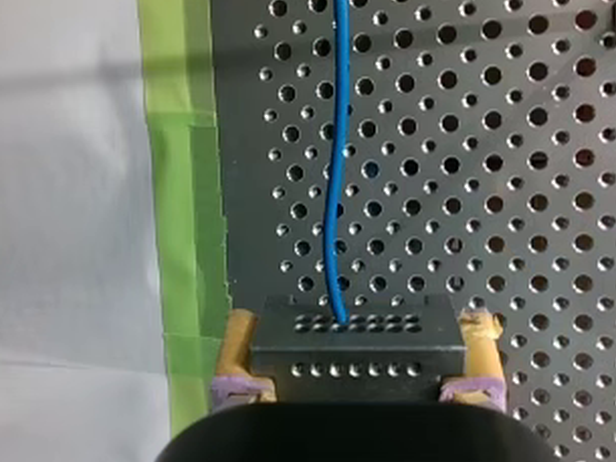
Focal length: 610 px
Query: Figure out whether point [598, 448] or point [156, 402] is nearer the camera.
Result: Point [598, 448] sits closer.
Query: What's the depth to point [255, 176]? No need to be exact.
Result: Somewhere near 32 cm.
Query: Work out how far point [255, 176] is from point [305, 118]. No need to be exact.
Result: That's roughly 4 cm.
Query: How far apart are point [293, 47] and point [156, 402] in real space, point to point? No need to be exact.
Result: About 22 cm apart.
Query: What depth would a depth sensor at the camera report for point [293, 47]? No need to be exact.
Result: The camera is 30 cm from point [293, 47].
Query: How far does point [598, 448] sit from point [465, 279]? No need to be exact.
Result: They're about 11 cm apart.
Query: How far is point [305, 118] from where the picture was taken? No need to be exact.
Result: Point [305, 118] sits about 31 cm away.
Query: From the viewpoint of this shot, is point [564, 420] under 60 cm away? Write 1 for yes and 0 for no.
Result: 1
